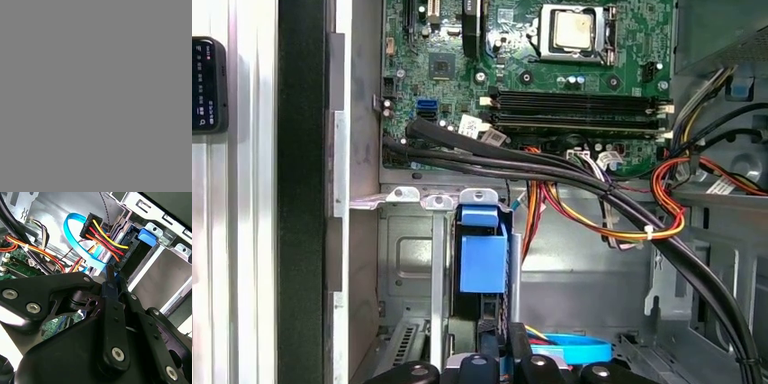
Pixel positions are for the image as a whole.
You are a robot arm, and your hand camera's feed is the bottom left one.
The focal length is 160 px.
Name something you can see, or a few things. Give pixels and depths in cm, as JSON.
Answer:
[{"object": "blue bracket", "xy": [147, 235], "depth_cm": 13.6}]

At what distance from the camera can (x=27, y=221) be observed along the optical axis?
0.818 ft

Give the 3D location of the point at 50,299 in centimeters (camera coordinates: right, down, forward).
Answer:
(-2.5, 0.6, 8.8)

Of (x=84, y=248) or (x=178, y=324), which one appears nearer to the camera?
(x=178, y=324)

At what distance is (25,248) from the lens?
208mm

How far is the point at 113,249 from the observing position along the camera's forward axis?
0.486ft

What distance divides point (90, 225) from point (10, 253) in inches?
8.60

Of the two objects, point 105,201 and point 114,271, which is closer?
point 114,271

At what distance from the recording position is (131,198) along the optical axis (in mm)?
119

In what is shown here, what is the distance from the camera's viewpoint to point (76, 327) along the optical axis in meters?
0.078

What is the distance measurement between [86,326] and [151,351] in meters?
0.033

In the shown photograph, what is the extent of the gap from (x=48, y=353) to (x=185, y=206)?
132mm

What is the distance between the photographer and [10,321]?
69mm

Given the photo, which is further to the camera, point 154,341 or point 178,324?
point 178,324

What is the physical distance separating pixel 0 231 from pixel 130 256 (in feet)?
0.691

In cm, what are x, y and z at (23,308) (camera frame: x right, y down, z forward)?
(-3.2, 0.9, 7.0)

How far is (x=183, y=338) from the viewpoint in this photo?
0.099 meters

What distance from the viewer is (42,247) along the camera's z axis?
0.241 meters
